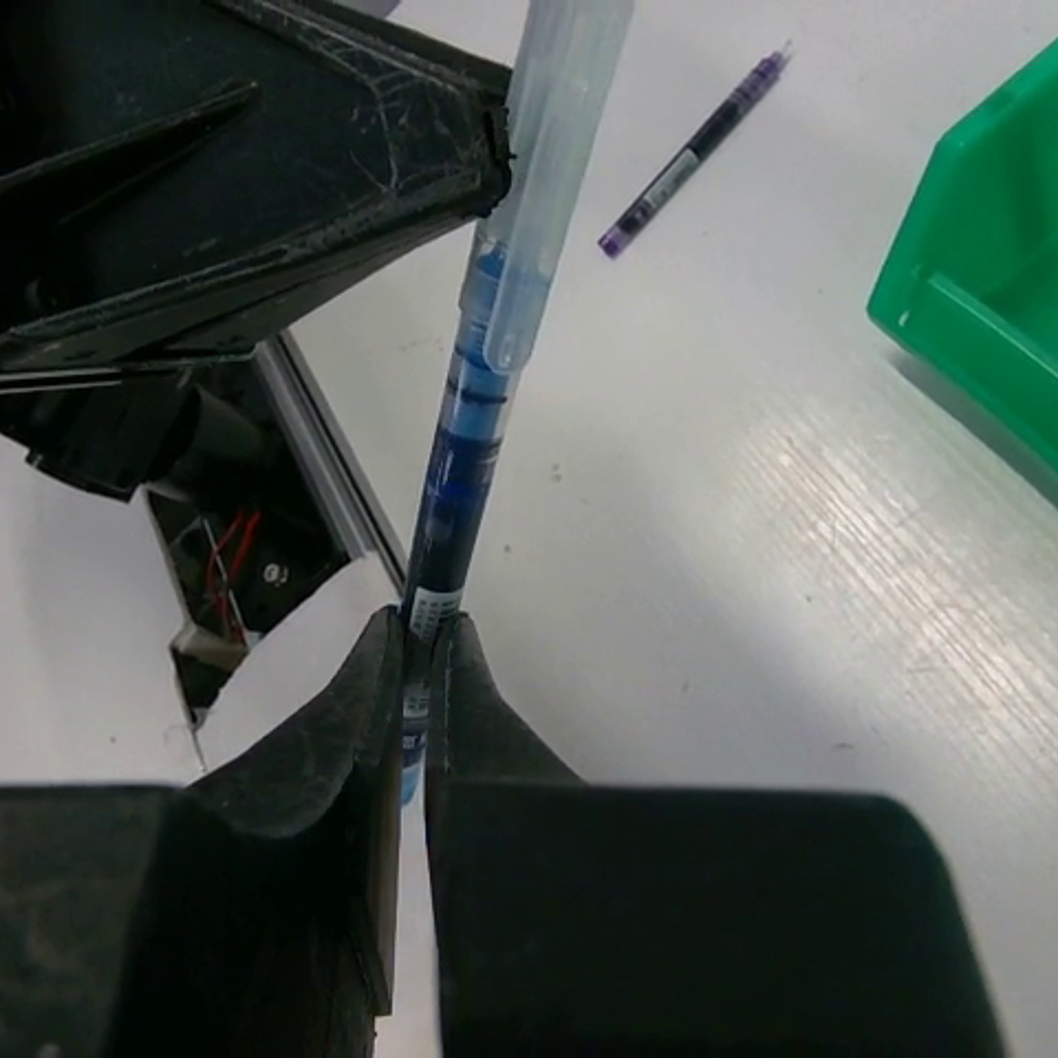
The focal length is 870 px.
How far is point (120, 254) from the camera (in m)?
0.12
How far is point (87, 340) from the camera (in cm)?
12.5
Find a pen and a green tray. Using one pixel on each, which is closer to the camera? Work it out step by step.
Pen: pixel (726, 120), depth: about 39.5 cm
Green tray: pixel (1023, 225), depth: about 28.4 cm
Comparison: 28.4 < 39.5
Answer: green tray
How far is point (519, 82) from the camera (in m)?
0.10
